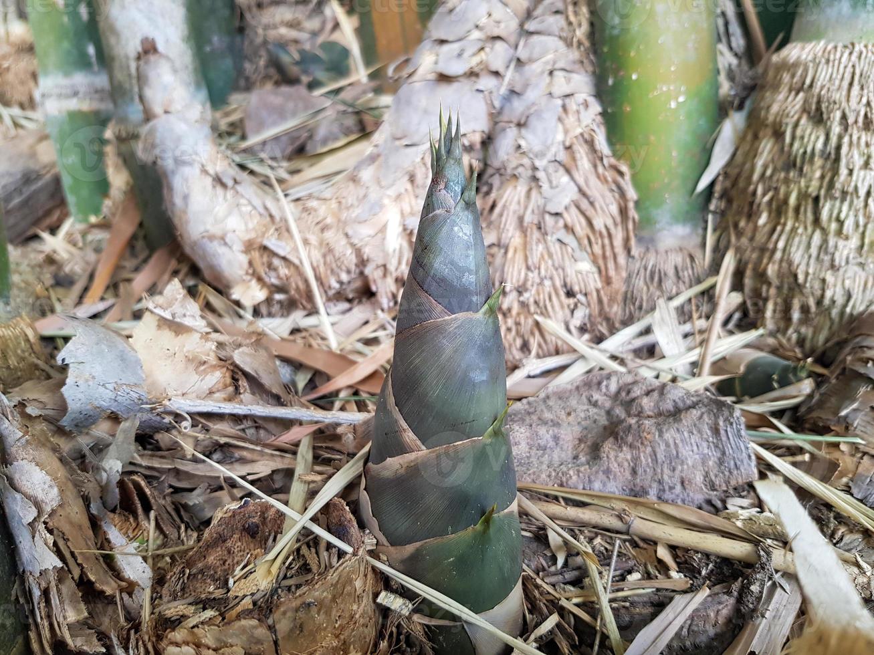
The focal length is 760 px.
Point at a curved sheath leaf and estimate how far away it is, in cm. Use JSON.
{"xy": [441, 489], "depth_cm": 33.8}
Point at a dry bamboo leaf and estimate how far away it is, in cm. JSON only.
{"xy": [664, 535], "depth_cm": 42.3}
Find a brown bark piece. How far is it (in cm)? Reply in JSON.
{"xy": [630, 439], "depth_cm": 45.8}
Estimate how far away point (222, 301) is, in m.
0.659
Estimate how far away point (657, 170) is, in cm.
61.4
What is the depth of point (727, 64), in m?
0.636
